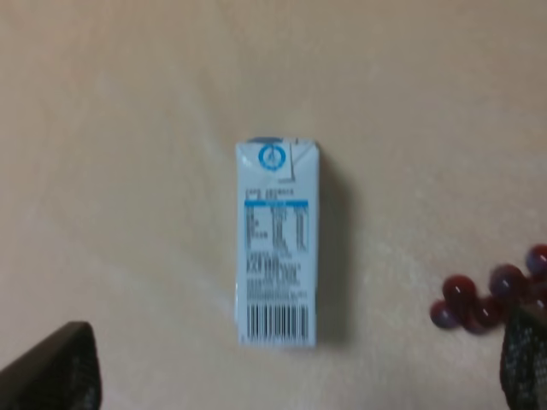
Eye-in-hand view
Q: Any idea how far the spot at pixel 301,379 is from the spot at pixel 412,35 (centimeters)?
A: Around 22.4 cm, point to point.
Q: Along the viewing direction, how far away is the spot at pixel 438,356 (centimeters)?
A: Estimated at 32.9 cm.
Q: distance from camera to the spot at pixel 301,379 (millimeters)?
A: About 334 mm.
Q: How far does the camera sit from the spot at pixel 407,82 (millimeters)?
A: About 310 mm.
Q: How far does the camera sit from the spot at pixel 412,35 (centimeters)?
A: Estimated at 30.6 cm.
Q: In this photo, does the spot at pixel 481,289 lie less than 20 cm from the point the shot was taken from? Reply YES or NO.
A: NO
